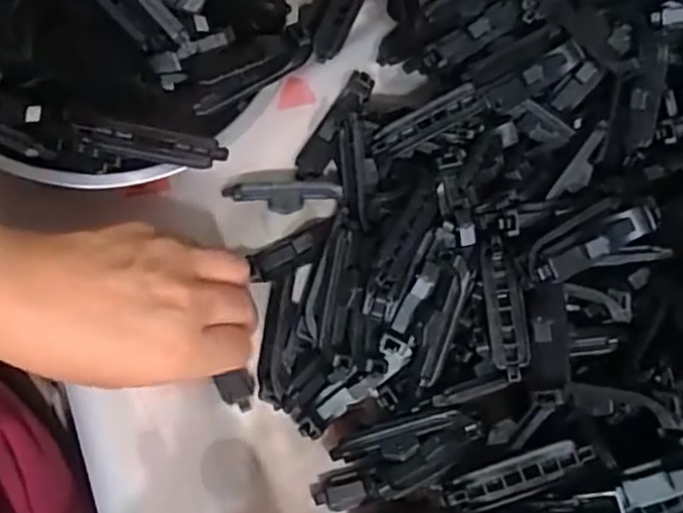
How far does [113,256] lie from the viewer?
289 mm

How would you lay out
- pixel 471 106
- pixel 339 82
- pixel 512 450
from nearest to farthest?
pixel 512 450
pixel 471 106
pixel 339 82

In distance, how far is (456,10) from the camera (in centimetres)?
39.7

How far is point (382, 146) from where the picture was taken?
389mm

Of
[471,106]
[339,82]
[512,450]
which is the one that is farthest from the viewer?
[339,82]

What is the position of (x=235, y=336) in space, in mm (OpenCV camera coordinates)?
(-50, 37, 322)

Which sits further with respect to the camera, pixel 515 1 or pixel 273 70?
pixel 515 1

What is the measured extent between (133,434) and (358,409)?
0.393 feet

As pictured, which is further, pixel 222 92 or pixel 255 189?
pixel 255 189

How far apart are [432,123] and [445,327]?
0.116 m

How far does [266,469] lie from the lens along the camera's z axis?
36.0 centimetres

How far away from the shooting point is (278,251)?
0.388 metres

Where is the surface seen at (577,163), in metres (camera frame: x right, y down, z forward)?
(0.132, -0.052, 0.388)

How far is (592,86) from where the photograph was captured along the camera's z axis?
0.415 m

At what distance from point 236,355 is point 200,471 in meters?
0.074

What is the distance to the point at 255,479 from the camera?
1.173ft

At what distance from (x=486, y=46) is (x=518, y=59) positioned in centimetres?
2.5

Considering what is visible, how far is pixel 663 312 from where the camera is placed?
34.4 centimetres

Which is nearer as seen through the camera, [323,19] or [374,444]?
[374,444]

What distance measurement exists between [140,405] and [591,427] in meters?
0.234

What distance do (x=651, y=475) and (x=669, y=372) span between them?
0.048 meters

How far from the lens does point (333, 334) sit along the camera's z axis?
1.171 ft

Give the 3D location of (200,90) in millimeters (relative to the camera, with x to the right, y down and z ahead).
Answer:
(-72, -85, 351)
